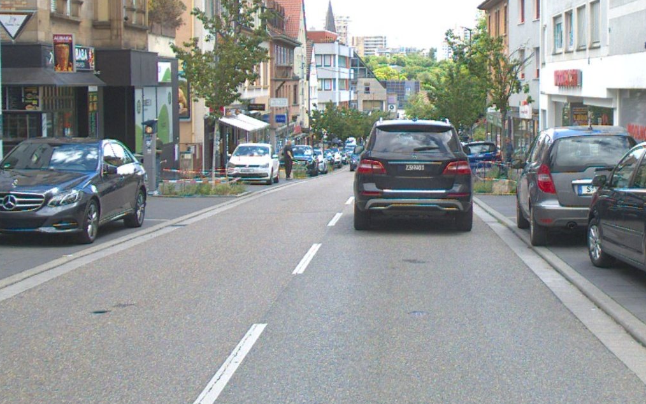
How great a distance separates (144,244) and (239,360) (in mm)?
8618

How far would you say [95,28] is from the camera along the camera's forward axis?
3019 centimetres

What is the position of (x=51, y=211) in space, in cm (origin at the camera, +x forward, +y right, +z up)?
(1474, -374, -11)

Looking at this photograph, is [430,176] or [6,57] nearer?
[430,176]

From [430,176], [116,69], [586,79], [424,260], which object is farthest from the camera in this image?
[586,79]

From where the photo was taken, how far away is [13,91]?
25.6 m

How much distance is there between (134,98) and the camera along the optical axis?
1331 inches

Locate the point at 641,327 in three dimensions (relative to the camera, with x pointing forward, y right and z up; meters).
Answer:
(8.26, 2.59, -0.98)

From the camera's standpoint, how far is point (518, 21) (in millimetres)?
54093

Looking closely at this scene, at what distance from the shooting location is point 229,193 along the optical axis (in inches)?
1162

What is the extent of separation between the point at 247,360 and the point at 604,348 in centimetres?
260

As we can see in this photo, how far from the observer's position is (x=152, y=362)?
729 cm

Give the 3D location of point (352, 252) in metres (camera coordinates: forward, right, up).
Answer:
(13.59, 0.40, -0.63)

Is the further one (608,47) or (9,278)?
(608,47)

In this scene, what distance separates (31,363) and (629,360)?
417cm

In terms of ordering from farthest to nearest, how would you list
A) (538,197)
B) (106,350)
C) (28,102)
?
(28,102)
(538,197)
(106,350)

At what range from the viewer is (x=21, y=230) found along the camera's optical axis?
1475 cm

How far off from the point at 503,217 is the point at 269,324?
11.3m

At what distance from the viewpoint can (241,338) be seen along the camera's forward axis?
8.01 m

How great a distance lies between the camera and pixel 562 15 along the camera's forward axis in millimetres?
39870

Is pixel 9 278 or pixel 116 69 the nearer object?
pixel 9 278

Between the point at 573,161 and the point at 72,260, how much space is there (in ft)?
22.0

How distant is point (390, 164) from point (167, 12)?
25608mm
